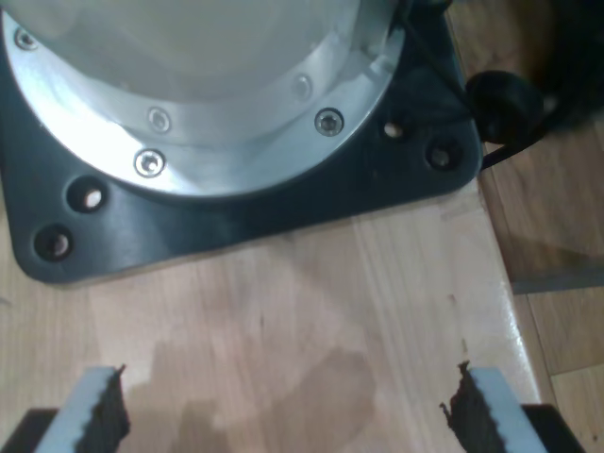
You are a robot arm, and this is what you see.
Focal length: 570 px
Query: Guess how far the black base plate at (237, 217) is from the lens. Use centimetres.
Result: 17.5 cm
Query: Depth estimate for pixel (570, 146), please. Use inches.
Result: 35.7 in
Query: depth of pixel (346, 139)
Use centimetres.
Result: 16.8 cm
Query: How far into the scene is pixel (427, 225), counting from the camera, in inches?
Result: 7.1 in
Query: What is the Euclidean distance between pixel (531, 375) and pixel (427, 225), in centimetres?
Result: 5.4 cm
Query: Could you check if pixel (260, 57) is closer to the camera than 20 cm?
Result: yes
